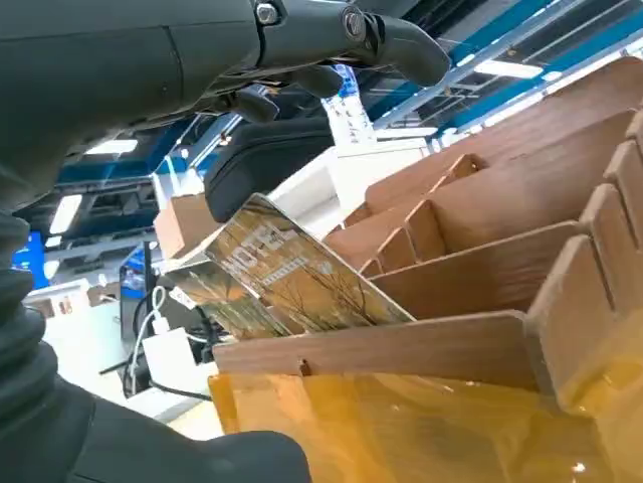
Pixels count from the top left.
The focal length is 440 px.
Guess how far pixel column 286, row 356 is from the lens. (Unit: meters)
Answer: 0.180
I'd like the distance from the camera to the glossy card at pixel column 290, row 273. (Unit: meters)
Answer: 0.139
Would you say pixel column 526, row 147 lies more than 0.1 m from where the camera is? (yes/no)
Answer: Yes.
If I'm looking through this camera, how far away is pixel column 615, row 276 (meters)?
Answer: 0.113
